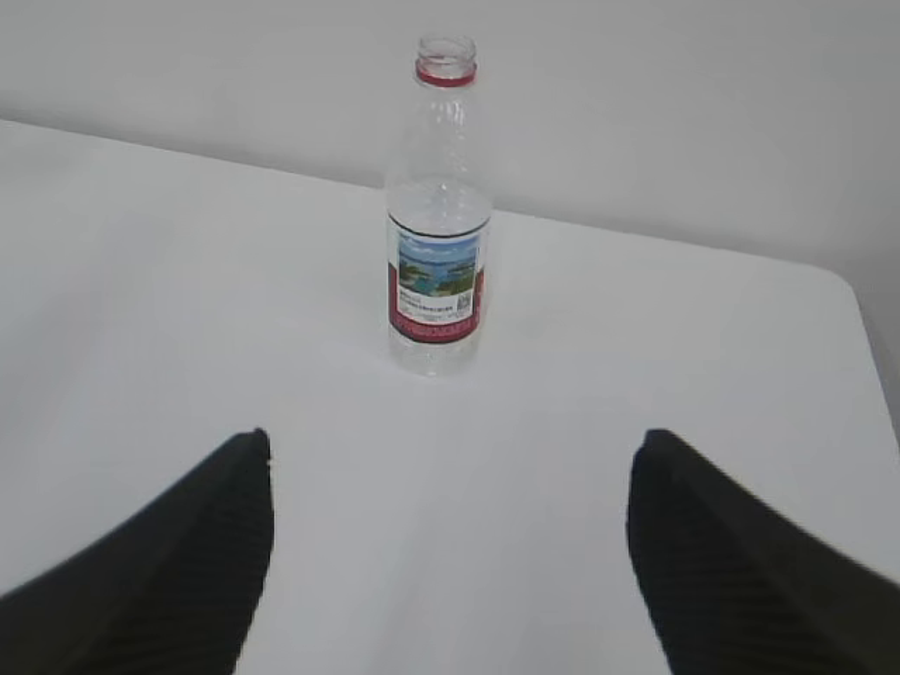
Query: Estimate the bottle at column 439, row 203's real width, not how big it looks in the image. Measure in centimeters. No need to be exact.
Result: About 6 centimeters.
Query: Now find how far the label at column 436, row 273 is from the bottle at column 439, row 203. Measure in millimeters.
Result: About 47 millimeters.
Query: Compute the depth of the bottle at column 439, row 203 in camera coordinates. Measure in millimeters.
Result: About 379 millimeters.
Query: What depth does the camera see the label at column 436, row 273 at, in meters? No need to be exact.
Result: About 0.41 meters.
